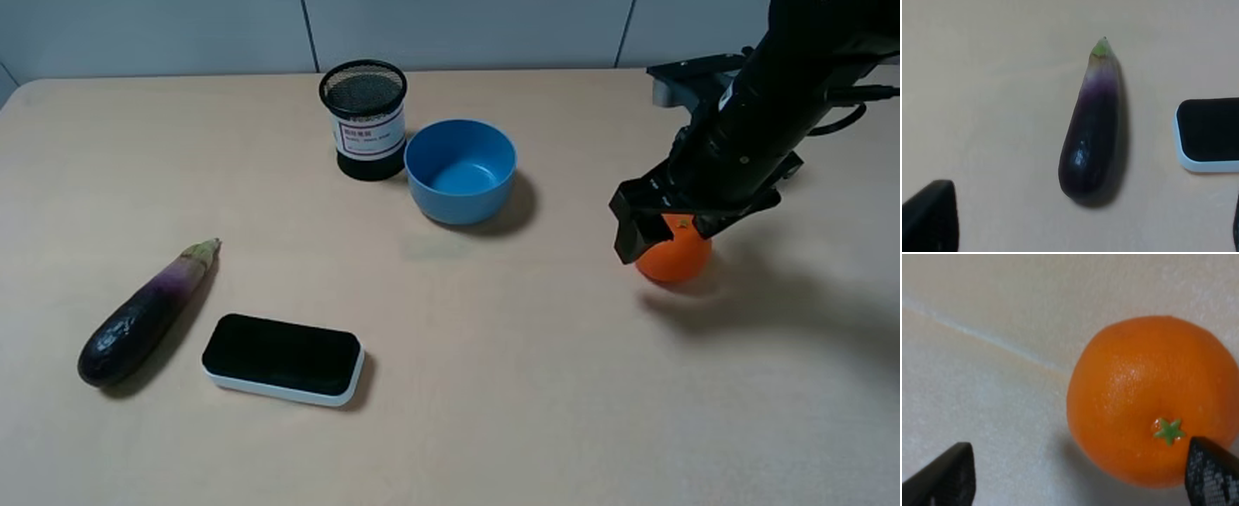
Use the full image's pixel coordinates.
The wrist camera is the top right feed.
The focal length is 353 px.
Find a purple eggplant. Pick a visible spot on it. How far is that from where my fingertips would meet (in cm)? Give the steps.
Where the fingertips would meet: pixel (1092, 203), depth ≈ 11.7 cm
Purple eggplant: pixel (1095, 132), depth ≈ 30.5 cm
Forward = object depth − fingertip depth = 30.5 − 11.7 = 18.8 cm
Right of the fingertips ≈ 1.2 cm
Down from the fingertips ≈ 0.3 cm
Distance = √(forward² + right² + down²) = √(18.8² + 1.2² + 0.3²) = 18.8 cm
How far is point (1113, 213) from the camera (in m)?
0.313
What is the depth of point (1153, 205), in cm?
31.5
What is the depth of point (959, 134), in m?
0.357
